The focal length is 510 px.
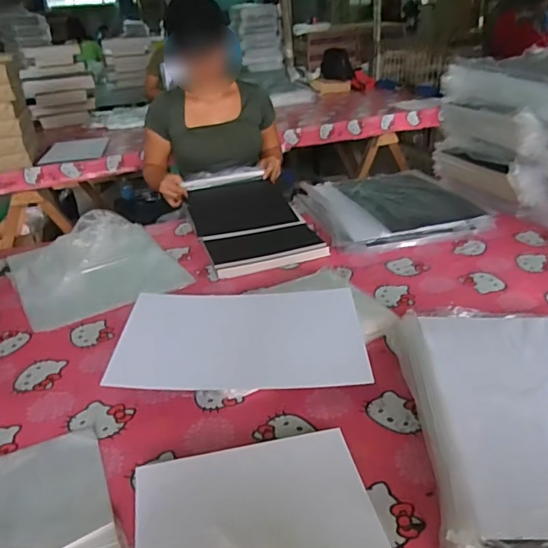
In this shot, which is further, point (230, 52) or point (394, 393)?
point (230, 52)

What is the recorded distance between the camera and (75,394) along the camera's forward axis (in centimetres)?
79.9

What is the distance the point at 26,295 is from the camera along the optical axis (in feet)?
3.553

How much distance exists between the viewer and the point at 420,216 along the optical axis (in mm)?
1260

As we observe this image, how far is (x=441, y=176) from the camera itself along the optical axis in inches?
57.31

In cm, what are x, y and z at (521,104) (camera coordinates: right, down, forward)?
(54.9, -37.7, 114.0)

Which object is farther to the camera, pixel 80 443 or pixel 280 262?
pixel 280 262

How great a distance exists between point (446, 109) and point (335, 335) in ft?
2.658

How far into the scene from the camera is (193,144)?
1663mm

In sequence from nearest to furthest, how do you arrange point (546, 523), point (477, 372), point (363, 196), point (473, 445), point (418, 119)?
point (546, 523)
point (473, 445)
point (477, 372)
point (363, 196)
point (418, 119)

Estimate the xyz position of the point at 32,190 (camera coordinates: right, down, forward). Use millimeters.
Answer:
(-1082, -375, 2301)

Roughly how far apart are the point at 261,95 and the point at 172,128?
1.019ft

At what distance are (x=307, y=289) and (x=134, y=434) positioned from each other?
421 mm

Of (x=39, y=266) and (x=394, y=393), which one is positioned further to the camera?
(x=39, y=266)

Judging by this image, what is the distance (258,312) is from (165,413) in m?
0.266

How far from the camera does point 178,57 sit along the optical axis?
1.567 m

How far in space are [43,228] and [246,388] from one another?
214.0 cm

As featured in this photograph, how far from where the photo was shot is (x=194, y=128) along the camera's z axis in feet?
5.401

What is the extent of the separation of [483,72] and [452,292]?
62.0 centimetres

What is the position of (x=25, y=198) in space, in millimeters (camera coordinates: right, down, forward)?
(-1113, -338, 2306)

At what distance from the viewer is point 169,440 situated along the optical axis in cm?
69.6

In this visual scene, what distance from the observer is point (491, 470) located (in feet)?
1.781

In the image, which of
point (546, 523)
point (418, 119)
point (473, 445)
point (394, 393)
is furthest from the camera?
point (418, 119)
